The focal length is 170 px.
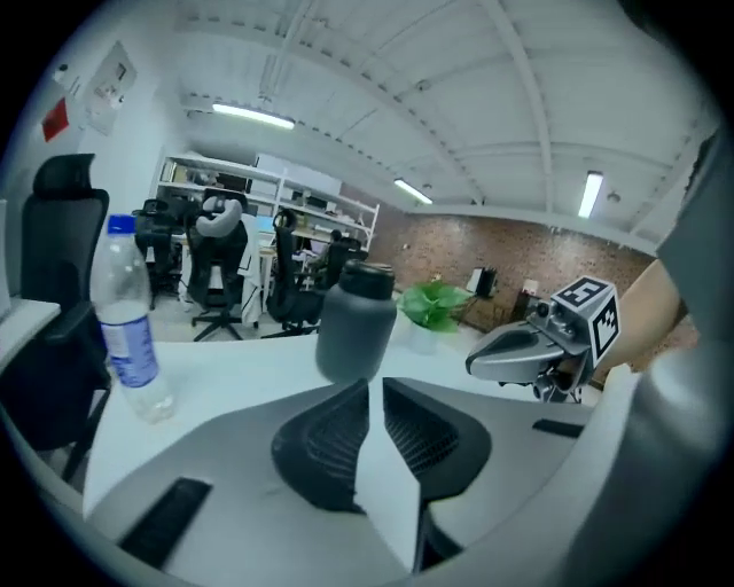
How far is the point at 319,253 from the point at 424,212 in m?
3.65

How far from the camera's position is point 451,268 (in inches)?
160.33

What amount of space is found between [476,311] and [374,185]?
392.2 cm

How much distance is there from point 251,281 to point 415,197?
4.98 metres

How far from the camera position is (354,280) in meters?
0.27

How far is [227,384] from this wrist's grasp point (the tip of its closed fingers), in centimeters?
26.8

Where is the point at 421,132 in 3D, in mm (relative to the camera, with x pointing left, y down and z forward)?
(-718, -2210, 1878)

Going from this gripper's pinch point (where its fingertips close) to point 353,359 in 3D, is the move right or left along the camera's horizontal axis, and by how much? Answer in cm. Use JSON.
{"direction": "left", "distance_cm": 3.5}

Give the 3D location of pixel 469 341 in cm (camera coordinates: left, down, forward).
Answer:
(-174.8, 91.6, 273.6)

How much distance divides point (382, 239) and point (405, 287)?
6.703ft

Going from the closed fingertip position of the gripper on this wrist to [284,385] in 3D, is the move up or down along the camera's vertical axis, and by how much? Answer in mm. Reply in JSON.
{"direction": "down", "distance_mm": 108}

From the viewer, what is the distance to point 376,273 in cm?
26.9

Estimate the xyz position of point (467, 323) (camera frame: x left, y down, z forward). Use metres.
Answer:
(-2.215, 0.794, 3.610)

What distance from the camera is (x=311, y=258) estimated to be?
2662 millimetres

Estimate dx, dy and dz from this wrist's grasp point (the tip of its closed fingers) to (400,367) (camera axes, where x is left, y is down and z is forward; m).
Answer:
(-0.065, 0.134, 0.280)

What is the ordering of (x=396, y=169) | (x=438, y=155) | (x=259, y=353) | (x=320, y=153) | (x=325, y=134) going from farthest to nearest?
(x=396, y=169)
(x=320, y=153)
(x=325, y=134)
(x=438, y=155)
(x=259, y=353)

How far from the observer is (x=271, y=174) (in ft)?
7.41

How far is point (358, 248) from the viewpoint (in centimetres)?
217.8

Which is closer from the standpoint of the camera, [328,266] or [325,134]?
[328,266]

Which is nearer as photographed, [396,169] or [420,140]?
[420,140]

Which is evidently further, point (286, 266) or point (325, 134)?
point (325, 134)

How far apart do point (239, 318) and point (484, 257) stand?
14.824 ft

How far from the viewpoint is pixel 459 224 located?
3.97m

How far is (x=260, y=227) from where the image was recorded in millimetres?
2098

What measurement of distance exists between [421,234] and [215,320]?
4972 mm

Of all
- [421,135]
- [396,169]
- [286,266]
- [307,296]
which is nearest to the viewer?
[286,266]

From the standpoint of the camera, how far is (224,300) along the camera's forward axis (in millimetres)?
1027
